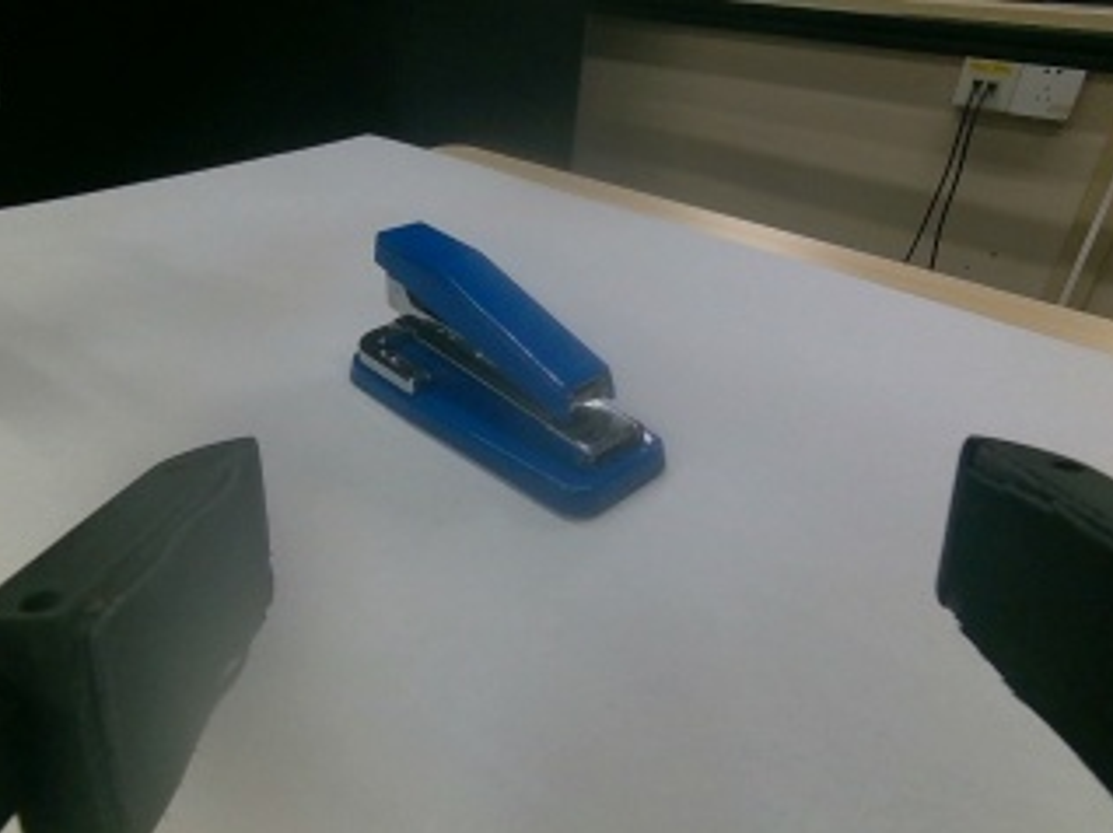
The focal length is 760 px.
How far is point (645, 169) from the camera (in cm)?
164.6
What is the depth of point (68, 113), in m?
0.803
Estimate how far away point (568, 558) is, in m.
0.231
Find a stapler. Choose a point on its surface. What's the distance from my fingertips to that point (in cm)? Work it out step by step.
Where the fingertips would meet: at (594, 463), depth ≈ 11.2 cm
Stapler: at (477, 365), depth ≈ 28.0 cm
Ahead = object depth - fingertip depth = 28.0 - 11.2 = 16.8 cm
Right of the fingertips ≈ -3.0 cm
Down from the fingertips ≈ -2.6 cm
Distance = sqrt(ahead^2 + right^2 + down^2) = sqrt(16.8^2 + (-3.0)^2 + (-2.6)^2) = 17.3 cm
